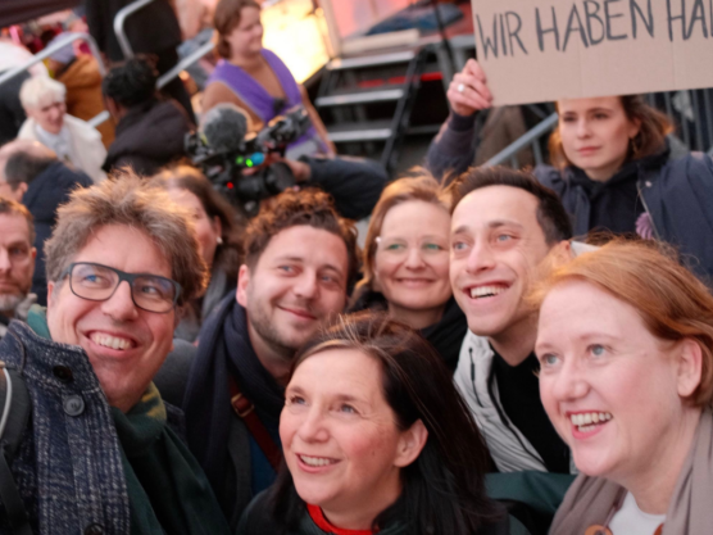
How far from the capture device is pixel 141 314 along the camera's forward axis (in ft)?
7.68

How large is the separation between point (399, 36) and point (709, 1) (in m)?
5.40

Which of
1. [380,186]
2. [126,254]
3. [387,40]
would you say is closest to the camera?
[126,254]

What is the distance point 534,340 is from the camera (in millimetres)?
2737

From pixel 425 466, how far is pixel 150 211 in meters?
1.09

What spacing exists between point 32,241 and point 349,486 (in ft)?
7.55

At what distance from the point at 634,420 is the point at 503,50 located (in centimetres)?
141

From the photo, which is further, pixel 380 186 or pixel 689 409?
pixel 380 186

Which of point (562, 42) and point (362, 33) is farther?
point (362, 33)

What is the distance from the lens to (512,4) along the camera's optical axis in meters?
2.68

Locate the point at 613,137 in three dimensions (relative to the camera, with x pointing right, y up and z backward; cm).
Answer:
(101, 51, -320)

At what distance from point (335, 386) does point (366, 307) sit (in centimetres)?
119

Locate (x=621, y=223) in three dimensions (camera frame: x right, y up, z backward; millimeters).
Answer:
(1069, 176, -3297)

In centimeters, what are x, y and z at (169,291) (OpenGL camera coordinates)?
(-55, -7, -242)

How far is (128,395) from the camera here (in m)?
2.32

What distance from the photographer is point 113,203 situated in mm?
2425

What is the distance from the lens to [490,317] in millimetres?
2648

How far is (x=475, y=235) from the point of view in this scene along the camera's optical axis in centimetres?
272

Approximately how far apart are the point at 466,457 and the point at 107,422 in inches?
37.9

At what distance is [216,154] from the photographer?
13.1ft

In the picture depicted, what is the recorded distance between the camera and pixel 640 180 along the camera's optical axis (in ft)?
10.6

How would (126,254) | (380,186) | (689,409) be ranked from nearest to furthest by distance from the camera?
(689,409), (126,254), (380,186)

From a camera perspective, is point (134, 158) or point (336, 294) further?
point (134, 158)
